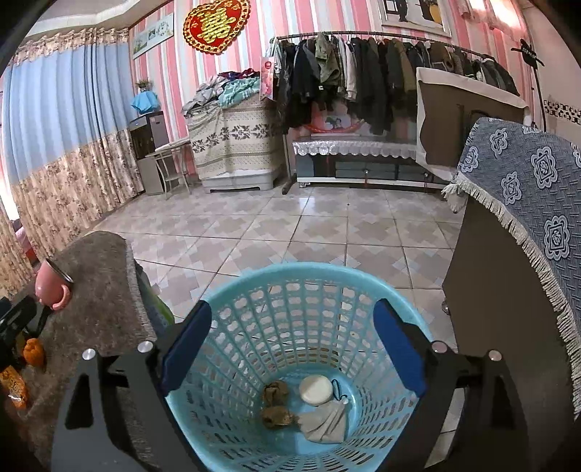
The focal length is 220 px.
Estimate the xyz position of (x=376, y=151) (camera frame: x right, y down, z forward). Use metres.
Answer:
(0.673, -0.689, 1.592)

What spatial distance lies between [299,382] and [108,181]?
2.930m

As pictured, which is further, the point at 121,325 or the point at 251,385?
the point at 251,385

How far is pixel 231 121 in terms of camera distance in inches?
63.77

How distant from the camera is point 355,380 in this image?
1.012ft

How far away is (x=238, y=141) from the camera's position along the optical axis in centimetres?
171.1

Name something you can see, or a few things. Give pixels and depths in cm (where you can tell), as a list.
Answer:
- grey rag [325, 421]: 26.5 cm
- blue patterned cloth [527, 189]
- light blue plastic basket [254, 320]: 28.3 cm
- white round lid [315, 389]: 32.5 cm

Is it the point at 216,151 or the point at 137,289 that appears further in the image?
the point at 216,151

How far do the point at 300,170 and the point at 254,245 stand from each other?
3.050ft

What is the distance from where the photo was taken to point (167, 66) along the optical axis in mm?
1763

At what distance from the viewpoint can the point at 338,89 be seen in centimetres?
138.2

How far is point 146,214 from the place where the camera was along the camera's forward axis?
1.907m

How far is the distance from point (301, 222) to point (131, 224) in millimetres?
1617

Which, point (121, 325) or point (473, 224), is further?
point (473, 224)

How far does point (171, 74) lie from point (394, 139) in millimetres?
2561

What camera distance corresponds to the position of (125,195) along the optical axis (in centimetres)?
226.0

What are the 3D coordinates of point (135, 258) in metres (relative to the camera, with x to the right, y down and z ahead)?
(-1.053, 0.137, 1.246)

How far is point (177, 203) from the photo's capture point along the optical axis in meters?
2.006
